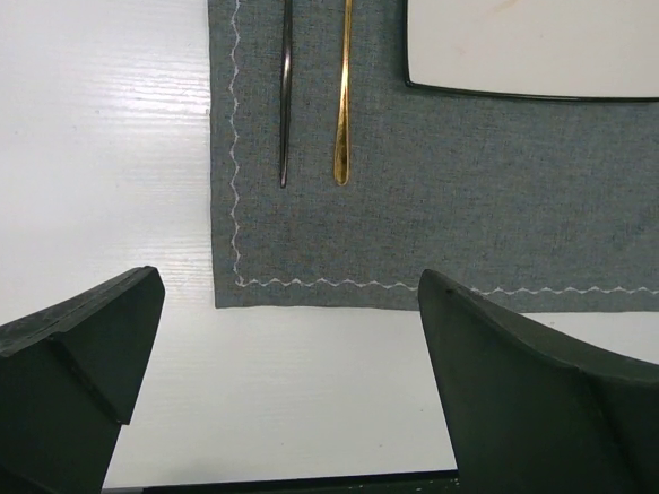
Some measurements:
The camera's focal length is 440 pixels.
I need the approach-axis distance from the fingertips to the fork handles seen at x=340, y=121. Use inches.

7.5 inches

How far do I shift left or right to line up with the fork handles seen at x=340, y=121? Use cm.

right: 3.1 centimetres

